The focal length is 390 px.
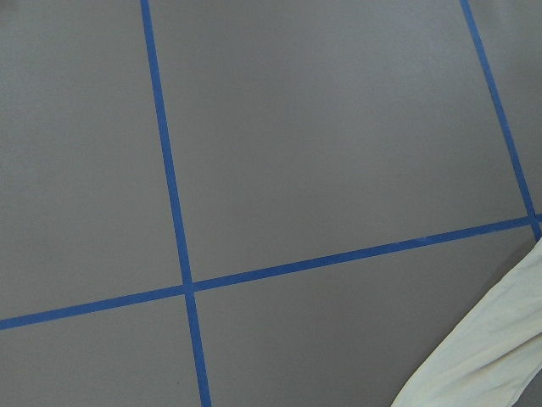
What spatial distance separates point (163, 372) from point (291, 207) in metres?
0.218

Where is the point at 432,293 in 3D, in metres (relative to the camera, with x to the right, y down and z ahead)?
(0.176, 0.099, 0.431)

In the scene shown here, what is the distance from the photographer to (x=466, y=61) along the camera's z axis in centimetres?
48.7

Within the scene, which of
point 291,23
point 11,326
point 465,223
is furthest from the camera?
point 291,23

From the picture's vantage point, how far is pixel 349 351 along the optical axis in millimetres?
415

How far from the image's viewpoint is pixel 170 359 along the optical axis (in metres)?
0.404

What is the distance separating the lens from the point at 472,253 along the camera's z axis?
44.2 cm

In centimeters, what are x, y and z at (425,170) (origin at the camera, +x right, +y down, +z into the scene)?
(17.9, -3.8, 45.7)

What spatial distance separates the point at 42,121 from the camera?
44.4 centimetres

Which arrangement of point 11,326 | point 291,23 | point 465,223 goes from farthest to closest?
point 291,23 → point 465,223 → point 11,326

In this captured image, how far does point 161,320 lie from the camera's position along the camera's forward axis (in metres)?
0.410

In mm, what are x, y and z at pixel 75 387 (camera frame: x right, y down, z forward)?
(-197, 186, 394)

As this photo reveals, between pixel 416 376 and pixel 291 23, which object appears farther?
pixel 291 23

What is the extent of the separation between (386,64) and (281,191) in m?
0.205

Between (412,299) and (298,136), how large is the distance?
0.724 ft

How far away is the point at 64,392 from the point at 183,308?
14.2 cm

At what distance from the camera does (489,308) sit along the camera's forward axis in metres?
0.424

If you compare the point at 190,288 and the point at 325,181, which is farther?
the point at 325,181

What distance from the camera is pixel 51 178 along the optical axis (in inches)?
17.03

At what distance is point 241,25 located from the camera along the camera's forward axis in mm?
480

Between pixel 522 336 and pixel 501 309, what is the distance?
3.5cm

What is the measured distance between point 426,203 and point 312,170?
13.5cm

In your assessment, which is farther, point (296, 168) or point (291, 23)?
point (291, 23)
